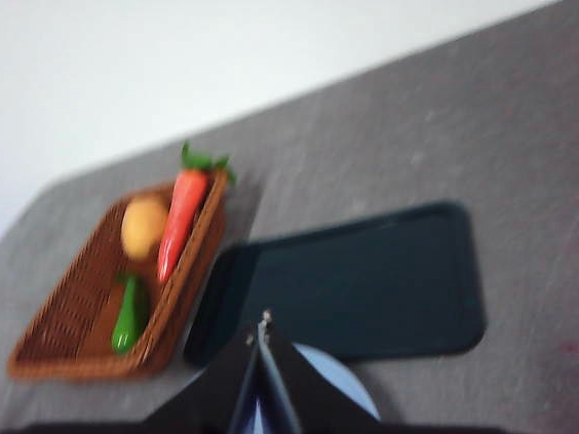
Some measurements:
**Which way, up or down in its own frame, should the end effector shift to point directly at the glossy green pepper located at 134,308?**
Down.

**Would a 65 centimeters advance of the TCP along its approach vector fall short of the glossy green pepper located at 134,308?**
No.

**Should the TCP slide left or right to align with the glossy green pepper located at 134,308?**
left

